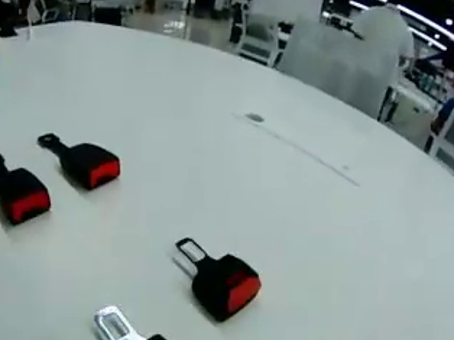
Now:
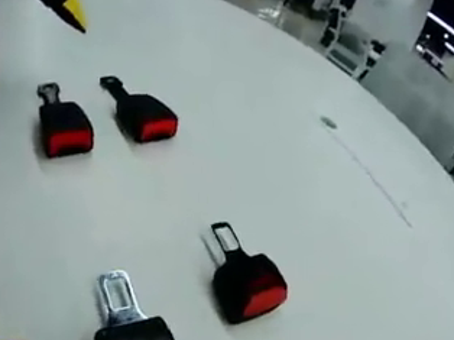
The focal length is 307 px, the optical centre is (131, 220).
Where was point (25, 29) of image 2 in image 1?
out of view
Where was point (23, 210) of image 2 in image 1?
[6, 277]
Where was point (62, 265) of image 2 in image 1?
[57, 316]
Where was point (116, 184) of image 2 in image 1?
[81, 232]
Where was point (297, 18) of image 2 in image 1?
[202, 23]
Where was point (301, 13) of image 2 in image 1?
[205, 18]
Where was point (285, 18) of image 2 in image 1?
[191, 27]
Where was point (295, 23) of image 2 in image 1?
[201, 30]
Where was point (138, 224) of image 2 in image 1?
[111, 262]
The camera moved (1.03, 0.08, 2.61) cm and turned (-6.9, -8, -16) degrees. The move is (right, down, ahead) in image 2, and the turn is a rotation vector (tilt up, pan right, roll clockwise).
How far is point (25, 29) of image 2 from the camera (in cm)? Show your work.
In image 1: out of view, so can't triangulate
Depth ≈ 53.5 cm
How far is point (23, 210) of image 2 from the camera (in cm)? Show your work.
In image 1: (6, 277)
Lens distortion: too large to triangulate
Depth ≈ 25.6 cm
